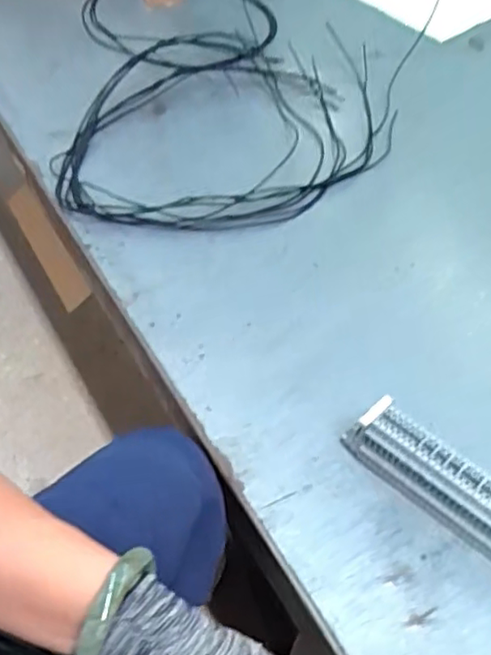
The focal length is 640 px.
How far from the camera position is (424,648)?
1.534ft

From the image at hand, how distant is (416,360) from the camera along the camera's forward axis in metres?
0.683

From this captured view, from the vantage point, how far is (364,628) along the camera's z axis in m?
0.475

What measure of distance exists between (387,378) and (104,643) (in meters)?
0.440

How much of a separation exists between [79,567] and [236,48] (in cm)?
93.1

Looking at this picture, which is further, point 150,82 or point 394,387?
point 150,82

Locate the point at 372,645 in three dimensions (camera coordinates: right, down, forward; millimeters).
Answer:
(99, 249, 466)

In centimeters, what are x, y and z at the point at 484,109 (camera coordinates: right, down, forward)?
(36.4, -31.9, 105.5)

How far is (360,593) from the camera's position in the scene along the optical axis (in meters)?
0.496

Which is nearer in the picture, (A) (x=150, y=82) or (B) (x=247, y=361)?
(B) (x=247, y=361)

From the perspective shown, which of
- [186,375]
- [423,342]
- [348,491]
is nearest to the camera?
[348,491]

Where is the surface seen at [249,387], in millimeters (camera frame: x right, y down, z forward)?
(4, 65, 643)

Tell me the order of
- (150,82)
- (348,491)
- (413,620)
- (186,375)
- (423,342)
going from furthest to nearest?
(150,82), (423,342), (186,375), (348,491), (413,620)

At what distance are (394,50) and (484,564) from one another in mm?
872

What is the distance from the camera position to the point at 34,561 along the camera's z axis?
303mm

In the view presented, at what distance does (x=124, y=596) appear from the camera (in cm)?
29.6

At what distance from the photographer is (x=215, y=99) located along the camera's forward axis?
99.0 cm

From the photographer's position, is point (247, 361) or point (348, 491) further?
point (247, 361)

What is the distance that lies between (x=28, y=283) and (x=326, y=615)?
99.5 centimetres

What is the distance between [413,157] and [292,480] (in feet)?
1.825

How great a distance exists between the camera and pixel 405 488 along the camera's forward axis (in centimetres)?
56.1

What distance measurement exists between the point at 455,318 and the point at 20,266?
0.900 m

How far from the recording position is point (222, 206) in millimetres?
791
